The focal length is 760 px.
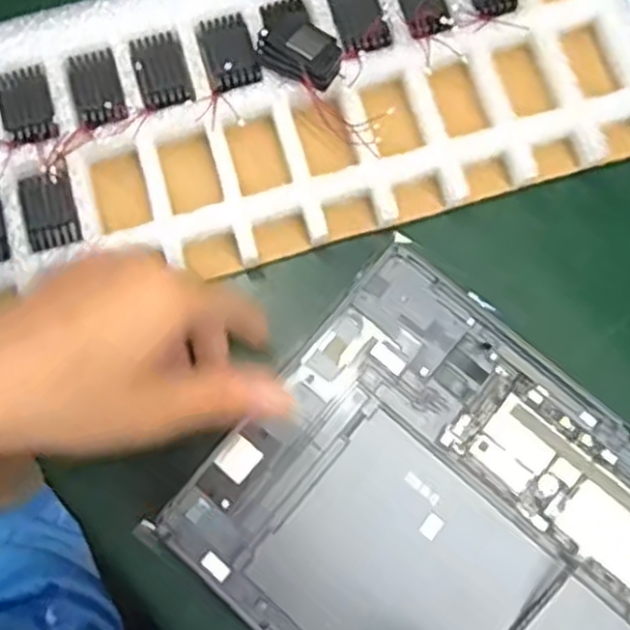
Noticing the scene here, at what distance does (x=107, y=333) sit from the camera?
0.262 meters

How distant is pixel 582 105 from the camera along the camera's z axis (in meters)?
0.369

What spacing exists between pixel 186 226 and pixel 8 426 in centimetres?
13.6

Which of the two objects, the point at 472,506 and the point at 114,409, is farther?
the point at 472,506

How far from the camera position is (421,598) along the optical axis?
0.330 m

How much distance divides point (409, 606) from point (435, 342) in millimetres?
110

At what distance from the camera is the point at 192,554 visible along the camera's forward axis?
331 millimetres

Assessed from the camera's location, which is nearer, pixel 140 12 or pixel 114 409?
pixel 114 409

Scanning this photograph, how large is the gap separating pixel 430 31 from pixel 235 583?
0.899 ft

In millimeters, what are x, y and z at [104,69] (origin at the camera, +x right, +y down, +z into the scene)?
(-107, -125, 370)

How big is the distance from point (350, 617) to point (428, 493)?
60 mm

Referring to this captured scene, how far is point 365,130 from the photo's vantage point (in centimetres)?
36.1

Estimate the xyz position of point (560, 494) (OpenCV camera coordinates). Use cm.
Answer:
(10.3, 7.5, 33.7)

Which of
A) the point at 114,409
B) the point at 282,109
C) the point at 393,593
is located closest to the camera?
the point at 114,409

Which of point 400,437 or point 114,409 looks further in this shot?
point 400,437

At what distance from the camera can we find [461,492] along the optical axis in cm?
33.7

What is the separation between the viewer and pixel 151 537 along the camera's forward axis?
0.332m

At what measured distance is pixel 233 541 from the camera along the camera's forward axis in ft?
1.086

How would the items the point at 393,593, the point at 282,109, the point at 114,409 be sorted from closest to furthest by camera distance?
the point at 114,409
the point at 393,593
the point at 282,109

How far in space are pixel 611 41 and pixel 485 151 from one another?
91 millimetres

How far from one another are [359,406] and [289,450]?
0.037 meters

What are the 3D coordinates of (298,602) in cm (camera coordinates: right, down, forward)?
(-0.8, 11.9, 32.9)

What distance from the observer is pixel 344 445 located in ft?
1.118
